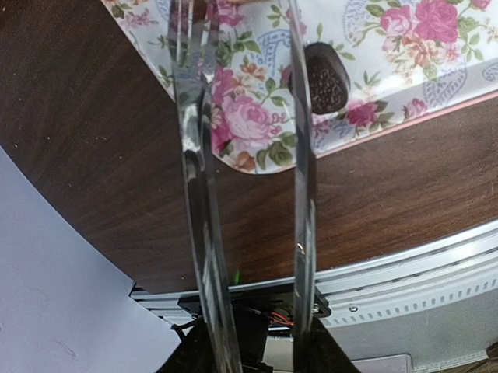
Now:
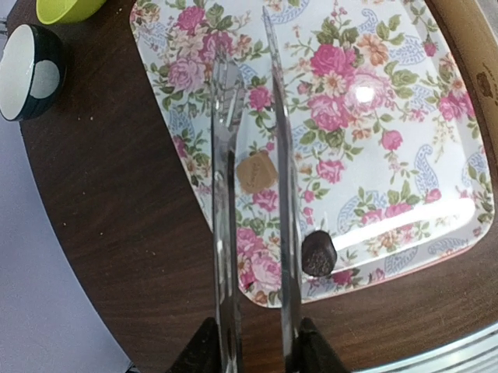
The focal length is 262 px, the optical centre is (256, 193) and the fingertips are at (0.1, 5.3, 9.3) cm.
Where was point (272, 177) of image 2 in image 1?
out of view
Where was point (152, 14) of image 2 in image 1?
out of view
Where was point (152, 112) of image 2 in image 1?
out of view
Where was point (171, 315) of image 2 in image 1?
[148, 212]
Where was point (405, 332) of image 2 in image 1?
[447, 201]
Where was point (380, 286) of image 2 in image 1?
[416, 130]
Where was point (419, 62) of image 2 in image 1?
out of view
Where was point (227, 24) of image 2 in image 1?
out of view
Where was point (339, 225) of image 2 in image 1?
[347, 32]
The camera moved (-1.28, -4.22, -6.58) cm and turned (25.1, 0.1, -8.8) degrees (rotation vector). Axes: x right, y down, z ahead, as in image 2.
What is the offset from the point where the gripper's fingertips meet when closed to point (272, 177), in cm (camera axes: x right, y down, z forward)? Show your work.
Same point in image 1: out of view, so can't triangulate
Depth ≈ 18.5 cm
Right of the camera = (x - centre x) × depth / focal length = (272 - 256) × 18.5 / 262 = 1.1 cm
Down from the camera = (y - centre y) × depth / focal length = (177 - 193) × 18.5 / 262 = -1.1 cm
Offset = (right, down, depth) - fingertips = (1.1, -1.1, 18.5) - (0.1, 5.3, 9.3) = (1.0, -6.4, 9.2) cm
Would closing now pinch that exact spot? no
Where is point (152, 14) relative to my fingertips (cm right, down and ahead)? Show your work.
Same point in image 1: out of view, so can't triangulate
Depth ≈ 18.6 cm
Right of the camera ≈ -9.3 cm
Down from the camera ≈ -16.2 cm
Offset = (right, down, depth) - fingertips = (-9.3, -16.2, 18.6) - (0.1, 5.3, 9.3) = (-9.4, -21.5, 9.3) cm
Would closing now pinch that exact spot? no
